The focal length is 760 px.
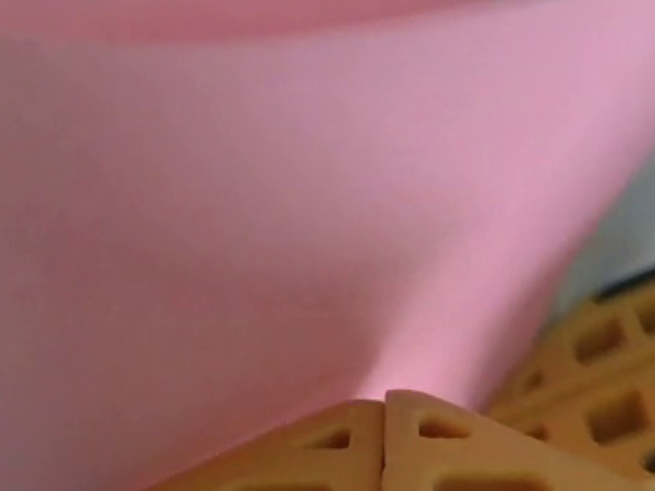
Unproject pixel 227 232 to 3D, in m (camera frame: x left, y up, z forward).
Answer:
(0.011, 0.002, 0.085)

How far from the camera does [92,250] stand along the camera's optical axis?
75 millimetres

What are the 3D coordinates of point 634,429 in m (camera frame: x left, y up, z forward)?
(-0.049, -0.029, 0.122)

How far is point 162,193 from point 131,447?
2.9cm

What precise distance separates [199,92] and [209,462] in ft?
0.12

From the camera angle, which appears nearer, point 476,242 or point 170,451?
point 170,451

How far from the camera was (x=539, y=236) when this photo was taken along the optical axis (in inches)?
5.49

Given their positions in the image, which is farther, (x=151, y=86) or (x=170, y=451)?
(x=170, y=451)

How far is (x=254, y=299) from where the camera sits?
0.09m

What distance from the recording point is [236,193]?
0.08 m

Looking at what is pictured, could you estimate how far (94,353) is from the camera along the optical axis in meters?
0.08

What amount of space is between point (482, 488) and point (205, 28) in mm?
52

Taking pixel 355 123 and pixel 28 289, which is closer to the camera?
pixel 28 289

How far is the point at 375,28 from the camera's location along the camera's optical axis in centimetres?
8.9

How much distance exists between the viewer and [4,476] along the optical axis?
0.08 m

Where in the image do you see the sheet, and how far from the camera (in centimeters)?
[244,176], 8.3 centimeters

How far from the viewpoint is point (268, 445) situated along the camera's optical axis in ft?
0.27
